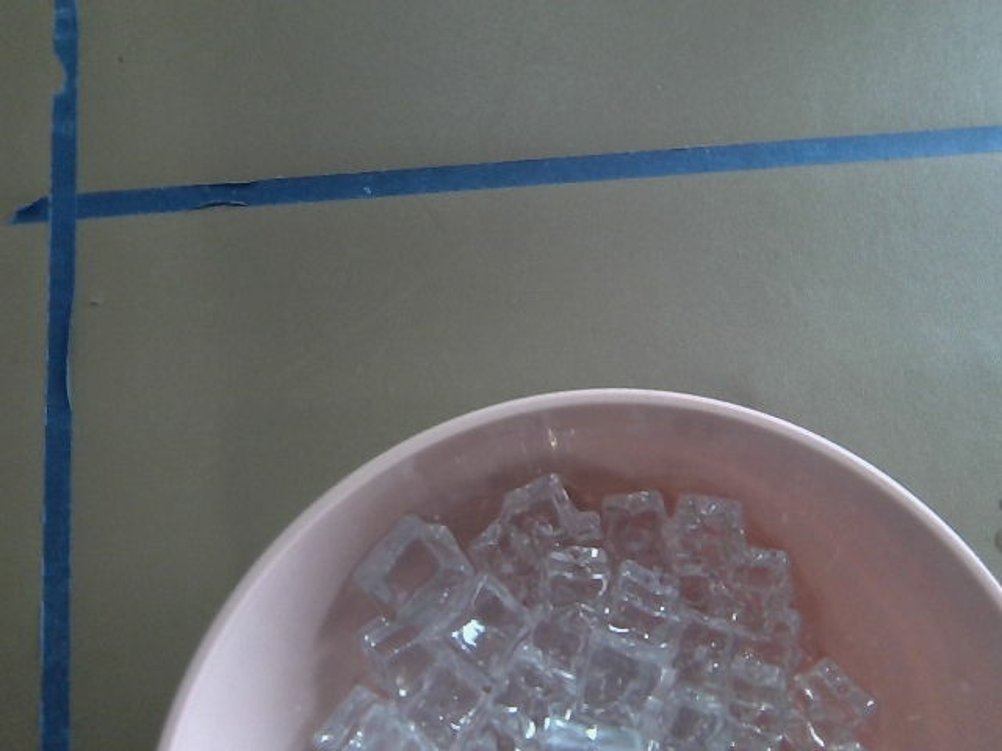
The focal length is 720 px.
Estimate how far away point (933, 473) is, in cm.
26.1
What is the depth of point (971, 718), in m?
0.18
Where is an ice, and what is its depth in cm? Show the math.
Position in the image: (415, 570)
Edge pixels: (384, 605), (448, 532)
Apparent size = sqrt((448 - 384)^2 + (605 - 532)^2) = 97 px
Physical size: about 2.8 cm
Depth = focal length * physical size / apparent size = 720 * 2.8 / 97 = 20.8 cm
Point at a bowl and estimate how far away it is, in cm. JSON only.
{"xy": [899, 603], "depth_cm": 18.5}
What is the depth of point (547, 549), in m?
0.22
